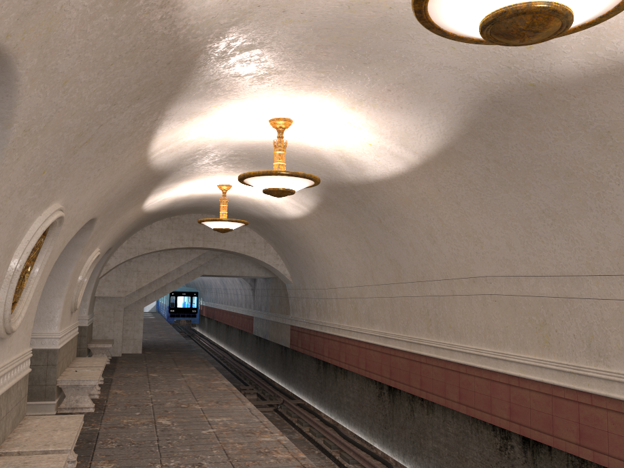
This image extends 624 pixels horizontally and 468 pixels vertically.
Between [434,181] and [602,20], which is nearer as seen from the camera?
[602,20]

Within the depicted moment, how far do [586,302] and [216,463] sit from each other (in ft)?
14.1

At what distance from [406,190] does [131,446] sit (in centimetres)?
482

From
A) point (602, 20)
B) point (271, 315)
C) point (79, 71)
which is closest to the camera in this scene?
point (602, 20)

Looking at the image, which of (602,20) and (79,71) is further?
(79,71)

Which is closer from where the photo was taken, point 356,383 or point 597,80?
point 597,80

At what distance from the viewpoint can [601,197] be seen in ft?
17.9

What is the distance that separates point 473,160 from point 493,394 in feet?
10.4

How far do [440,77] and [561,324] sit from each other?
3.05 metres

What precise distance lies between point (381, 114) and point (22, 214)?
3877 millimetres

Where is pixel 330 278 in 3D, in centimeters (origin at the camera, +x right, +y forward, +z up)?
(42, 1378, -102)

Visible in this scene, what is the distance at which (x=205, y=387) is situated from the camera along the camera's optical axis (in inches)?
471

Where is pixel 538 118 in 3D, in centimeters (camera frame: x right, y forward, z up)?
(199, 533, 101)

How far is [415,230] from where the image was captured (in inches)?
352

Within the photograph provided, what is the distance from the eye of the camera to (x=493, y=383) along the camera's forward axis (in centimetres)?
781

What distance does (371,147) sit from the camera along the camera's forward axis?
7708mm

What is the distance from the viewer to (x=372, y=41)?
5029mm

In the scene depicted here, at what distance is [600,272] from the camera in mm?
5879

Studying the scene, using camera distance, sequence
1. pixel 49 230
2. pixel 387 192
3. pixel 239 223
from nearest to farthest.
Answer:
pixel 49 230
pixel 387 192
pixel 239 223

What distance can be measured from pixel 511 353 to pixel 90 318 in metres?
11.7

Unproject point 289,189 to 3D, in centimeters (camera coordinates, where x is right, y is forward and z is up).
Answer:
(-27, 718, 54)

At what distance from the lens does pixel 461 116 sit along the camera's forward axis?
598 cm

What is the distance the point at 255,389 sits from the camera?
18421 mm
